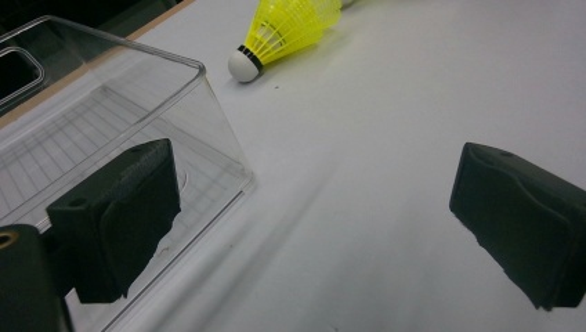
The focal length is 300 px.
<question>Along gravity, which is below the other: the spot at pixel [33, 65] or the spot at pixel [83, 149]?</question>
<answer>The spot at pixel [83, 149].</answer>
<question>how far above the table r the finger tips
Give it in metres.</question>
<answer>0.053 m.</answer>
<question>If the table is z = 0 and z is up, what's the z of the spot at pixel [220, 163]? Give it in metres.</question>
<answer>0.028 m.</answer>
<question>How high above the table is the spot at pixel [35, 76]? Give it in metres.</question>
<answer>0.037 m.</answer>
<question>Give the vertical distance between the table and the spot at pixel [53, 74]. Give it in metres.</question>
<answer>0.032 m.</answer>
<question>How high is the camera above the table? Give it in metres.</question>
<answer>0.139 m.</answer>
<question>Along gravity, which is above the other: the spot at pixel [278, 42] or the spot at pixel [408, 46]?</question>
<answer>The spot at pixel [278, 42].</answer>
